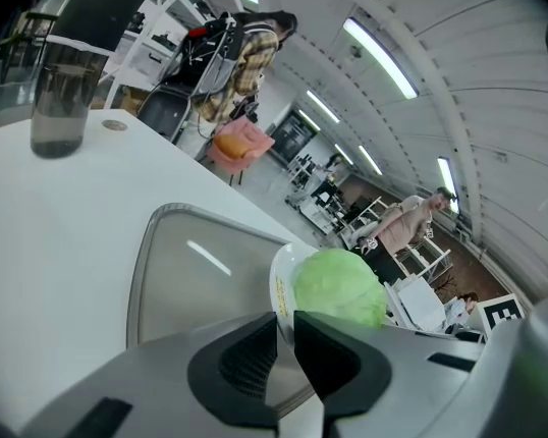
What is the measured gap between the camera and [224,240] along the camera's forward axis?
0.736 ft

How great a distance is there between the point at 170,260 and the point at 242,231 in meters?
0.139

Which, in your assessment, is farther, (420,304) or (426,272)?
(426,272)

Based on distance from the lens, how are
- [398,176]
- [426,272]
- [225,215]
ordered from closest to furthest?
[225,215], [426,272], [398,176]

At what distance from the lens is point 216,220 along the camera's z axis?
241 millimetres

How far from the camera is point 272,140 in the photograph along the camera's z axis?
216.0cm

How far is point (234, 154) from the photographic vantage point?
67.64 inches

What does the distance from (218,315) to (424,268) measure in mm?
3818

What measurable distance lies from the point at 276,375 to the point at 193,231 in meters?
0.199

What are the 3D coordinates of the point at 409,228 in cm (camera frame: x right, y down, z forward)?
(138.5, 7.4, 123.7)

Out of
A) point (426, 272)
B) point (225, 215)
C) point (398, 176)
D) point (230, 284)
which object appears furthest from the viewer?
point (398, 176)

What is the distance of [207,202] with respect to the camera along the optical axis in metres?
0.265

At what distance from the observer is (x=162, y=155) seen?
0.892 ft

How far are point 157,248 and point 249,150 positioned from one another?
187.7 centimetres

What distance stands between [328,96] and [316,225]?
12.195 feet

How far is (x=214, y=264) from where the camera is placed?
18.1 cm

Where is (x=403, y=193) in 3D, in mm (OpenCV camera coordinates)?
(4005, -895, 3856)

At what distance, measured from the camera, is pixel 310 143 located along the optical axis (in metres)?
5.190

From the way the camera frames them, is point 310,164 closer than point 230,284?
No

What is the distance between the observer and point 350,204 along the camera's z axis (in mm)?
4847

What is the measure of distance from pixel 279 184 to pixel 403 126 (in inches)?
124.30

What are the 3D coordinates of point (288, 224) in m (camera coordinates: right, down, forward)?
(0.253, 0.095, 2.636)

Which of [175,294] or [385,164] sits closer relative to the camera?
[175,294]
